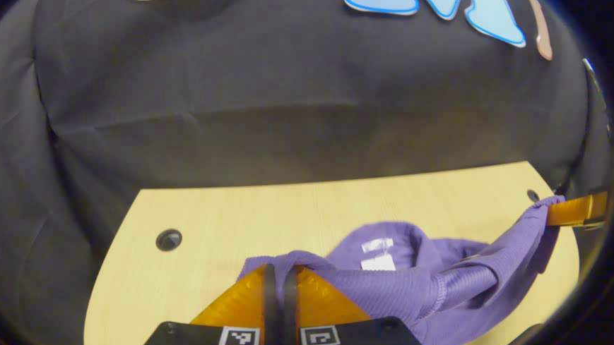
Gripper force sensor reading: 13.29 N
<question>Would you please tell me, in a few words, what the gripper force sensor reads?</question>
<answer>It reads 13.29 N.</answer>
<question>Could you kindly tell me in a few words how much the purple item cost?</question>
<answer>I can't tell its price.</answer>
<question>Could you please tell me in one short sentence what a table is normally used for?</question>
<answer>A table is normally used for holding things on its flat surface.</answer>
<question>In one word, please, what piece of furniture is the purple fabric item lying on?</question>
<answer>Table</answer>
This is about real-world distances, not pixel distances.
<question>distance between the spot at pixel (330, 134) and the spot at pixel (228, 61)? No need to be exact. Reply in plain English.</question>
<answer>Straight-line distance, the spot at pixel (330, 134) to the spot at pixel (228, 61): 24 centimetres.</answer>
<question>Please determine how far apart the pale wooden bench located at (222, 226) and the spot at pixel (391, 245) are. No need to be exact. Answer in a sentence.</question>
<answer>The 3D distance between the pale wooden bench located at (222, 226) and the spot at pixel (391, 245) comes to 31 centimetres.</answer>
